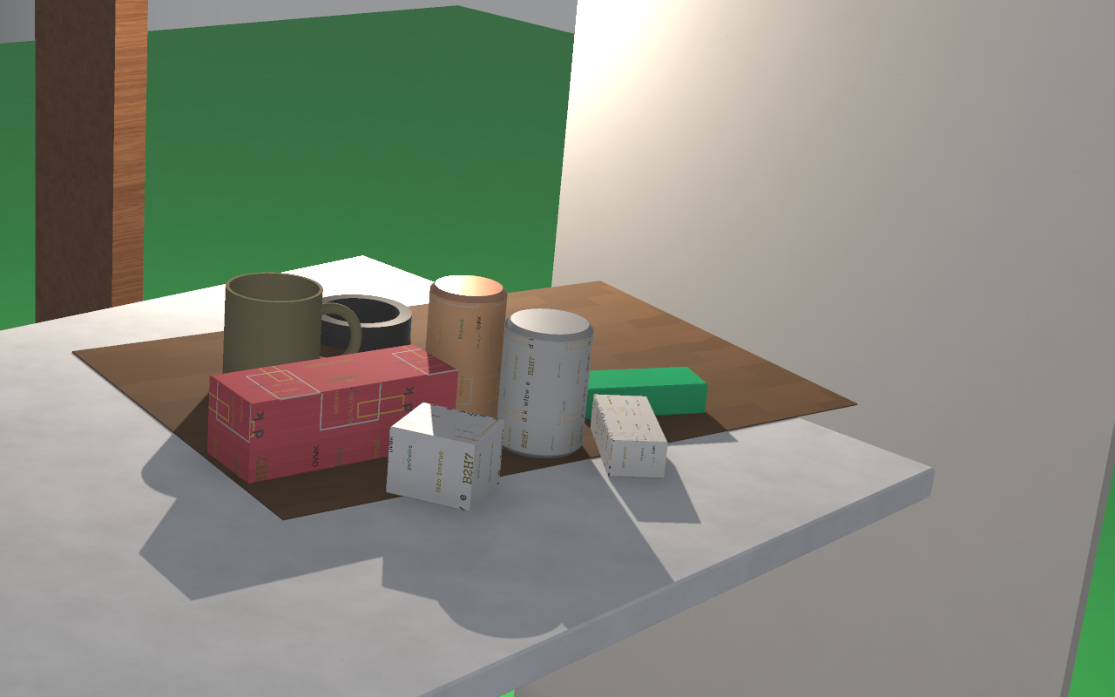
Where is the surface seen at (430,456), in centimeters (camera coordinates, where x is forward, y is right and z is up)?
(147.5, -9.8, -8.4)

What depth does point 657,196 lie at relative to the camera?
2.24m

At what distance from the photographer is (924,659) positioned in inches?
83.10

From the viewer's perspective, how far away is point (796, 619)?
7.288 ft

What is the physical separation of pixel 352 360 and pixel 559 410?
177 millimetres

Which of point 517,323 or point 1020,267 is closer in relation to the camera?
point 517,323

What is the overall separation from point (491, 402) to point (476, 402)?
18mm

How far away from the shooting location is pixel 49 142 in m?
2.95

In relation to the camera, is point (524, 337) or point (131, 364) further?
point (131, 364)

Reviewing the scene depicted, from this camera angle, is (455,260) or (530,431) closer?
(530,431)

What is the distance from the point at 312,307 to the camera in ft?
5.45

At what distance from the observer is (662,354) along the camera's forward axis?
1.87 meters

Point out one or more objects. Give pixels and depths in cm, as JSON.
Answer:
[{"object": "can", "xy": [544, 382], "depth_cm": 156.6}, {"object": "box", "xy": [628, 436], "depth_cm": 156.8}]

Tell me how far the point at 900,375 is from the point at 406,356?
0.68m

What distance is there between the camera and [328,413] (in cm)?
151.6

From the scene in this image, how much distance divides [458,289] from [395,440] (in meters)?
0.18

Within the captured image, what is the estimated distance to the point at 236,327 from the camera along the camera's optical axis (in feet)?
5.44

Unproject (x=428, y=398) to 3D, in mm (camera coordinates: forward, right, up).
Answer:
(1572, -107, -41)
